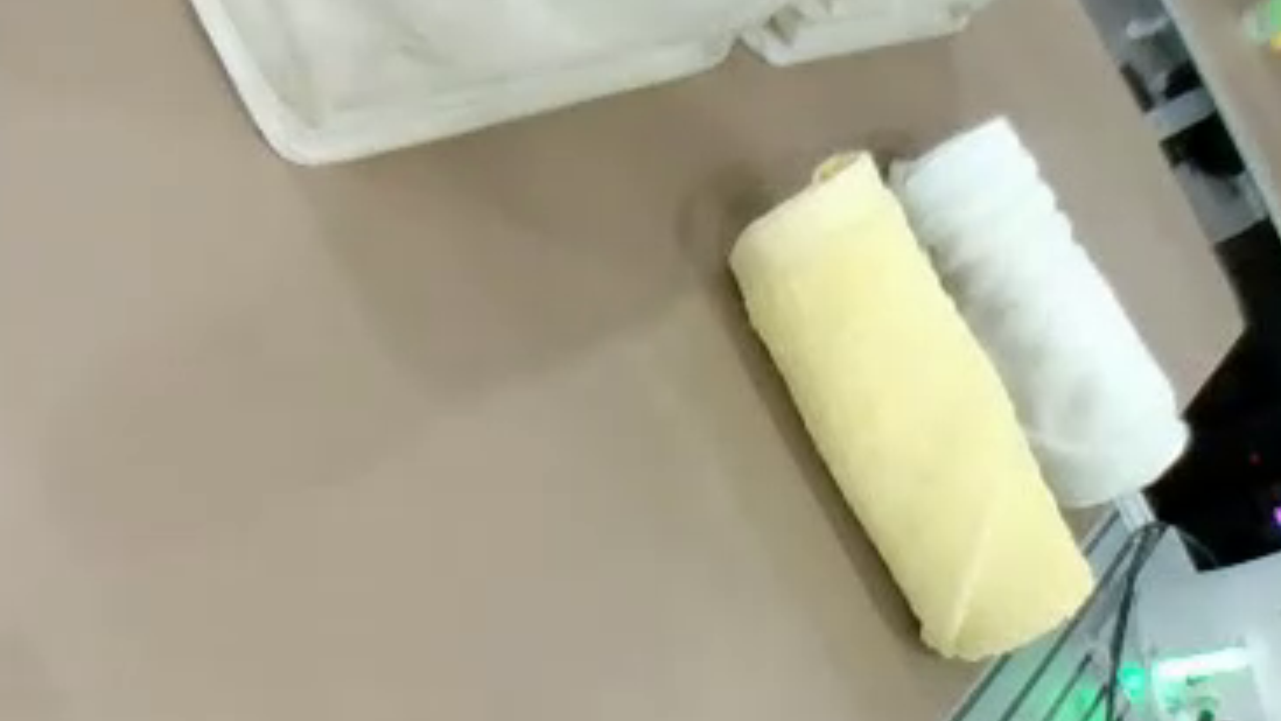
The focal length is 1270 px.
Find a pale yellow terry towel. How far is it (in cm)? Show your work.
Pixel: (897, 390)
Opposite edges: (789, 200), (1032, 637)
Apparent size = √((1032 - 789)² + (637 - 200)²) = 500 px
Physical size ≈ 20.8 cm
Distance from the camera = focal length · physical size / apparent size = 1270 · 20.8 / 500 = 52.8 cm
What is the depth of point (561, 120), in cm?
49.1
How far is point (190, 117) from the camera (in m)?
0.36
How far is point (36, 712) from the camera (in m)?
0.27
